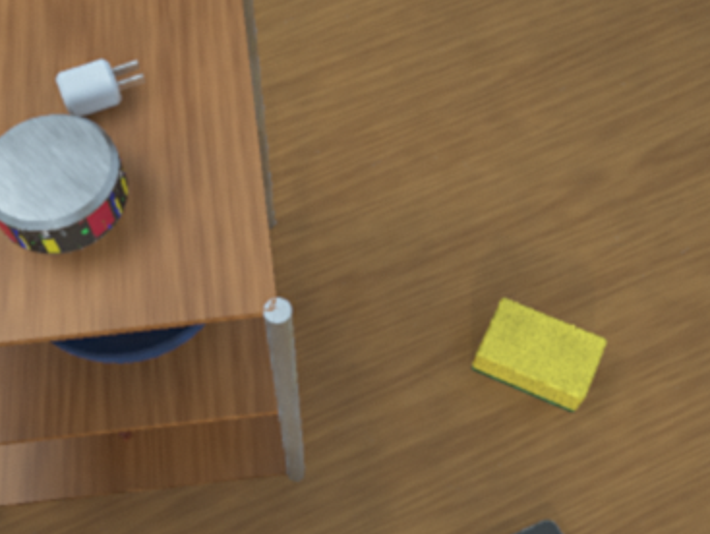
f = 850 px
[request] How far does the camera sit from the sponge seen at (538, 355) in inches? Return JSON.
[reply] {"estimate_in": 32.4}
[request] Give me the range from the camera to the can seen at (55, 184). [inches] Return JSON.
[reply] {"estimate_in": 19.5}
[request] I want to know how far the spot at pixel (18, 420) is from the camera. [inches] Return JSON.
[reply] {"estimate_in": 24.9}
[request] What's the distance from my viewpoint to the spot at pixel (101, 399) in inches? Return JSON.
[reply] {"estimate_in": 25.3}
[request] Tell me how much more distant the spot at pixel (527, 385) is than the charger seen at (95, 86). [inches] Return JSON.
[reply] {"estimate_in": 11.0}
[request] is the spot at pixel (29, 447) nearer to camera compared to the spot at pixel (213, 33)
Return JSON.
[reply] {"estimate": false}
